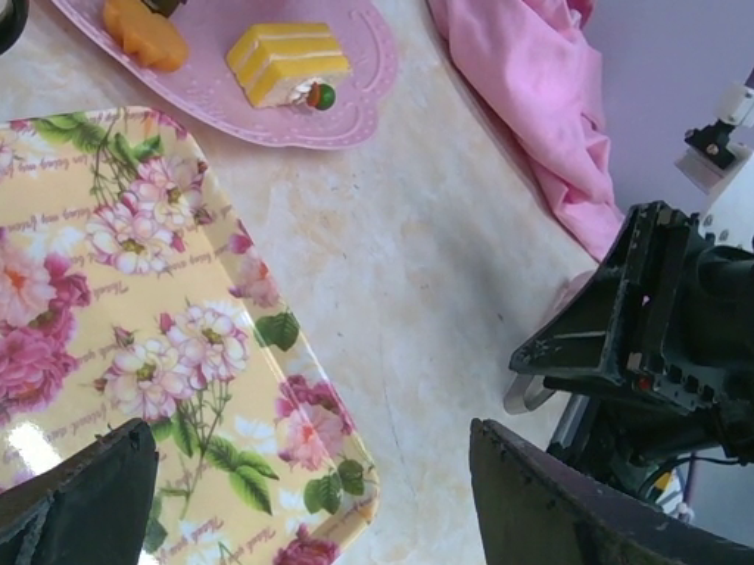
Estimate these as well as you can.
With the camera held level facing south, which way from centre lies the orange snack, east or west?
East
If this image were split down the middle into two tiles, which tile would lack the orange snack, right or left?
Right
